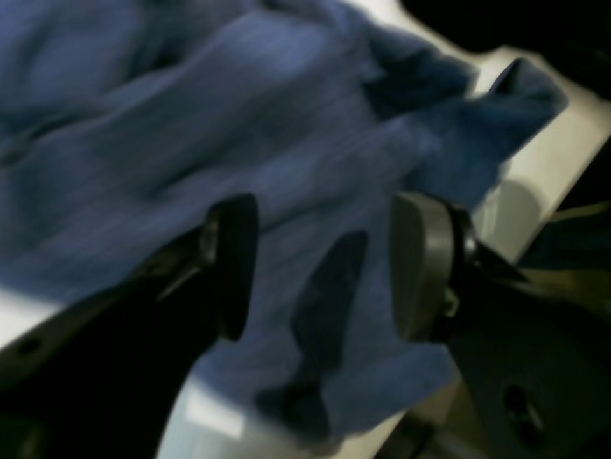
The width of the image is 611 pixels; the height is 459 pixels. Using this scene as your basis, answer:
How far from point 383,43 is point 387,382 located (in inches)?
8.07

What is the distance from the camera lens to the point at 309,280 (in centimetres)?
19.8

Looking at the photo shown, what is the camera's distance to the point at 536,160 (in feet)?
0.986

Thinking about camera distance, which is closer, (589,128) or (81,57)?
(81,57)

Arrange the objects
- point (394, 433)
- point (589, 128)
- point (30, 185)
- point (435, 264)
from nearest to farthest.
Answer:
1. point (435, 264)
2. point (30, 185)
3. point (394, 433)
4. point (589, 128)

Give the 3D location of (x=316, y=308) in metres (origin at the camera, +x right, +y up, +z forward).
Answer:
(0.007, -0.045, 0.198)

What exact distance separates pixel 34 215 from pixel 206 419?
0.135 meters

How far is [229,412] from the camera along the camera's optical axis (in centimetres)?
20.4

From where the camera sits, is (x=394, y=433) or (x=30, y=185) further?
(x=394, y=433)

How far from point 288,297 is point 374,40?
0.163 meters

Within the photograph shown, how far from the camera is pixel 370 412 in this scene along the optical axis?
0.200 m

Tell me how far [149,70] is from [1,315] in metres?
0.135

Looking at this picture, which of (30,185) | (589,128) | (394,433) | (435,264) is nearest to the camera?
(435,264)

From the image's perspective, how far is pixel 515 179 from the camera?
29.1 cm

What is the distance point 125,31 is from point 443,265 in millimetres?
191

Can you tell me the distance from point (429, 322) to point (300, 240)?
117mm

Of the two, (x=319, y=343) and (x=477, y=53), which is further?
(x=477, y=53)

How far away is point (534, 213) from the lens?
29.9 centimetres

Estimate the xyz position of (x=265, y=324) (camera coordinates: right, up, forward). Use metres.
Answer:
(-0.022, -0.053, 0.194)

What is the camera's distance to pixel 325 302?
19.9 centimetres

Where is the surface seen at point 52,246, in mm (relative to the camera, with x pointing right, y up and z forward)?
(-106, -7, 155)

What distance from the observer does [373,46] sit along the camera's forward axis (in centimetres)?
20.9

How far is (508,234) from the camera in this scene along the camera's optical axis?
284 mm
